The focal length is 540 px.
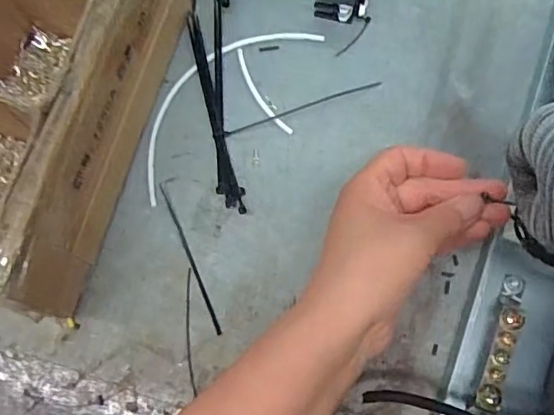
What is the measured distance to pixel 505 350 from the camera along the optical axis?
321 millimetres

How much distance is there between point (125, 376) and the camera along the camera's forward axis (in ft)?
1.147

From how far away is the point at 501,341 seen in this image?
0.323 metres

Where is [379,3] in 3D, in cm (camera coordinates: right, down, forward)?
(7.9, -15.7, 41.3)

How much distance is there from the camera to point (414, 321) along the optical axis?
354 millimetres

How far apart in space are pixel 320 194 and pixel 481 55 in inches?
6.43

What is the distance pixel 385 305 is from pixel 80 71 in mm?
209

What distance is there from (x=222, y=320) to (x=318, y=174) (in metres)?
0.120

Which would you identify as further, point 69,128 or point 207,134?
point 207,134

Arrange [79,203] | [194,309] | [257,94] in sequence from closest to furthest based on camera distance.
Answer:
[79,203] < [194,309] < [257,94]

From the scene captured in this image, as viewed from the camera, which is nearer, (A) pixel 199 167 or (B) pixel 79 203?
(B) pixel 79 203

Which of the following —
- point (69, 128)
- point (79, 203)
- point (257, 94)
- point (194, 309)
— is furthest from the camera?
point (257, 94)

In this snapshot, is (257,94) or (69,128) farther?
(257,94)

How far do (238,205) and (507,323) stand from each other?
0.187m

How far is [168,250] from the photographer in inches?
14.56

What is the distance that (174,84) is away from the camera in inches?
15.71

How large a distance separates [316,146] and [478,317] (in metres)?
0.158

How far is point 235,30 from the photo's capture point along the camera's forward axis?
409mm

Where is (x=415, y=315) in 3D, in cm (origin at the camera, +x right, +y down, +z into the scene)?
(9.1, 7.1, 35.5)

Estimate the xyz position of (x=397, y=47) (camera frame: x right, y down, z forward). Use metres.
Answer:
(0.091, -0.120, 0.405)

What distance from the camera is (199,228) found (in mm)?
373

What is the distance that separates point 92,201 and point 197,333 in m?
0.109

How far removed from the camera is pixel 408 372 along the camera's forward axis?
34.7cm
